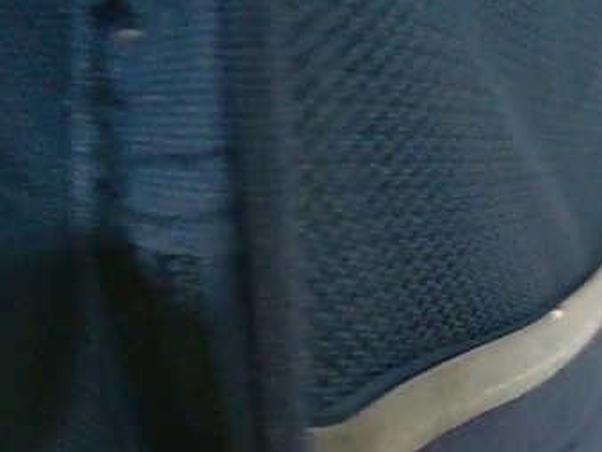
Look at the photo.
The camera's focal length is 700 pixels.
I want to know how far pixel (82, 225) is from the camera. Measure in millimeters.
74 millimeters
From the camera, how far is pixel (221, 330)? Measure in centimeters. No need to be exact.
7 centimeters
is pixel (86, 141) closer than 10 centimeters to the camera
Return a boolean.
true
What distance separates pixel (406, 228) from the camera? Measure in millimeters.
74 millimeters
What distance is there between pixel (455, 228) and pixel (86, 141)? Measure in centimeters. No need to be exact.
4 centimeters
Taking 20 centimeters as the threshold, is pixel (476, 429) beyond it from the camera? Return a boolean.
false
